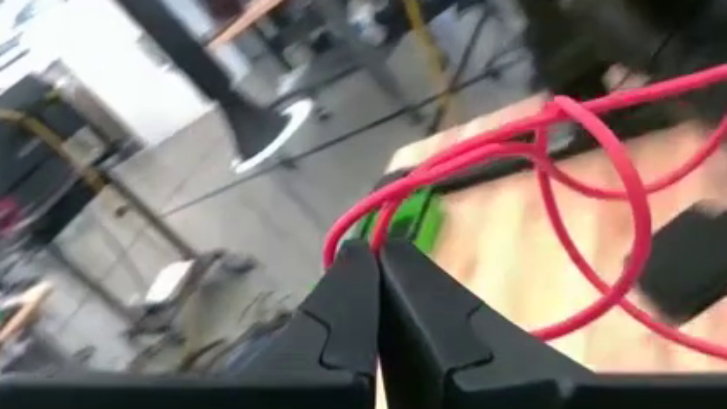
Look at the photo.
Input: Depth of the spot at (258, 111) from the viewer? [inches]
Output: Estimated at 88.3 inches.
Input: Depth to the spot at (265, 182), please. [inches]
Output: About 159.9 inches from the camera.
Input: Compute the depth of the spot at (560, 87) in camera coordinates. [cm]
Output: It's roughly 63.8 centimeters from the lens.
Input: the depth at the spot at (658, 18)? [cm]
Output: 21.2 centimeters or so.
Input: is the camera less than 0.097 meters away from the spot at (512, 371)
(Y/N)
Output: Y
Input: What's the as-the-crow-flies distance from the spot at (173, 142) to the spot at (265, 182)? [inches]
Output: Roughly 56.0 inches.
